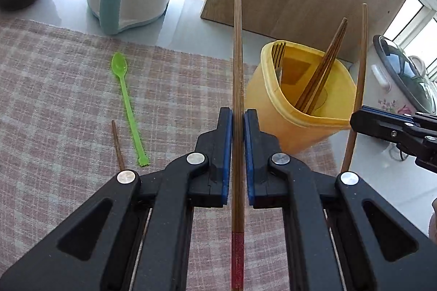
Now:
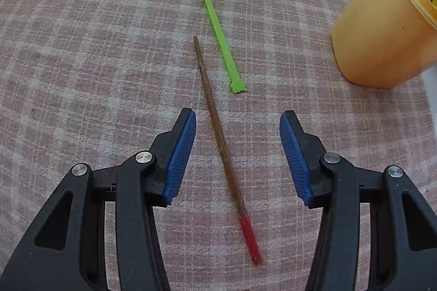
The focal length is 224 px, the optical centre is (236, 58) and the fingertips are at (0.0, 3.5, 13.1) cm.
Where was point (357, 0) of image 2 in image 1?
[245, 91]
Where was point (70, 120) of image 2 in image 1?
[27, 177]
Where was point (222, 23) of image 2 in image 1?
[134, 109]
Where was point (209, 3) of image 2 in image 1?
[124, 90]
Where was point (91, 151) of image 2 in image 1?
[43, 201]
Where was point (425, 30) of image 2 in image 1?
[292, 126]
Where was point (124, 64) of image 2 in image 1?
[63, 139]
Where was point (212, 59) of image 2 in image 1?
[125, 139]
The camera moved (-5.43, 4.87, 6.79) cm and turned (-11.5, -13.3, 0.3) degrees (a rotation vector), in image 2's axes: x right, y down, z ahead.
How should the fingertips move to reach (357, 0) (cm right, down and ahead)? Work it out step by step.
Same point in image 1: (245, 91)
Lens distortion: too large to triangulate
Estimated depth ≈ 21.6 cm
Right of the camera ≈ 13.4 cm
Down from the camera ≈ -6.4 cm
From the fingertips = (right, down, depth) - fingertips = (13.4, -6.4, 21.6) - (0.0, 3.5, 13.1) = (13.4, -9.9, 8.5) cm
Would closing now pinch that exact spot? no
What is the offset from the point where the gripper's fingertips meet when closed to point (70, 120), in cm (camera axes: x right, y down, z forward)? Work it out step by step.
Same point in image 1: (27, 177)
Lens distortion: too large to triangulate
Estimated depth ≈ 15.1 cm
Right of the camera ≈ -14.6 cm
Down from the camera ≈ 5.4 cm
From the fingertips = (right, down, depth) - fingertips = (-14.6, 5.4, 15.1) - (0.0, 3.5, 13.1) = (-14.6, 1.9, 2.0) cm
Would closing now pinch that exact spot? no
